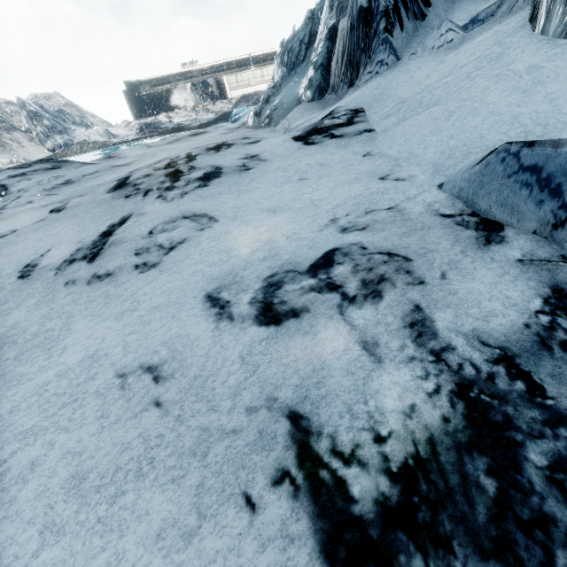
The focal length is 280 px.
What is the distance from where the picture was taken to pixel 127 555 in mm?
1079

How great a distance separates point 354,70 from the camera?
8672 mm

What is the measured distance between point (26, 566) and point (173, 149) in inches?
532

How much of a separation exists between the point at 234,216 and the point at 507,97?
12.9 ft

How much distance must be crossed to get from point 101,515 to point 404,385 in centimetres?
144

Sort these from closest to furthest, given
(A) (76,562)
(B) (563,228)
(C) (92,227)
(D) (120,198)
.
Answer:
(A) (76,562), (B) (563,228), (C) (92,227), (D) (120,198)

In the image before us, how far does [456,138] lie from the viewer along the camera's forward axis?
3.66 m

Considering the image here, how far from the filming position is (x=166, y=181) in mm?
5203

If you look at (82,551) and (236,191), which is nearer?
(82,551)

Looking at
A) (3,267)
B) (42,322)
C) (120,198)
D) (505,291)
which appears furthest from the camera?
(120,198)

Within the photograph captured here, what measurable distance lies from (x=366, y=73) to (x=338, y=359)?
957cm

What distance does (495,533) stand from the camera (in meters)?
0.95

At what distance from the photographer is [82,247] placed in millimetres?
3652

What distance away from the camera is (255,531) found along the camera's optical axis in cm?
105

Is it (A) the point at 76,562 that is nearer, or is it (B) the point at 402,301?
(A) the point at 76,562

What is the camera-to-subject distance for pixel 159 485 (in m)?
1.25

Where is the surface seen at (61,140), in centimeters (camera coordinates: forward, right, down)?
(2791, -2185, -1408)

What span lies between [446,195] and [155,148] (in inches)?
579

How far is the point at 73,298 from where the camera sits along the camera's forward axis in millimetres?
2691

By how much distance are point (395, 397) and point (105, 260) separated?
3.19 metres

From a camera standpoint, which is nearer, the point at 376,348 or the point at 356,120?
the point at 376,348

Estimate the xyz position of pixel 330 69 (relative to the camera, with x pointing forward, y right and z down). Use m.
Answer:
(10.14, 1.66, -7.65)

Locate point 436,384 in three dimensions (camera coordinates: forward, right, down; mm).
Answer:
(1334, 719, 473)
